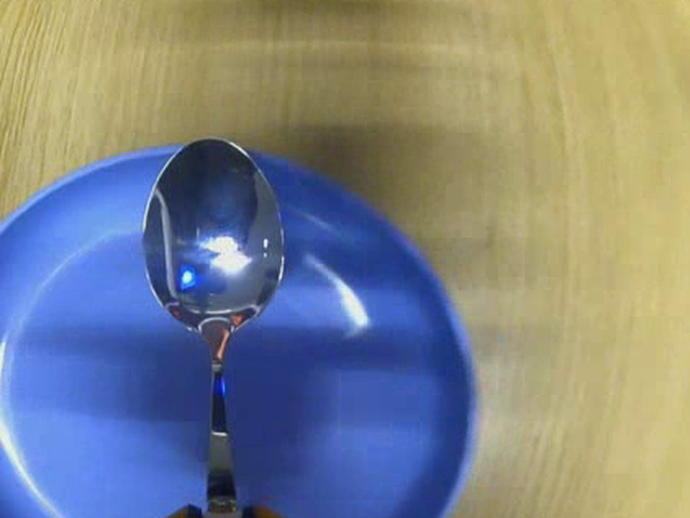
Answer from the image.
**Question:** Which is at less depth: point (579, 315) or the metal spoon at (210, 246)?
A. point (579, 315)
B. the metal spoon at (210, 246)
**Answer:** B

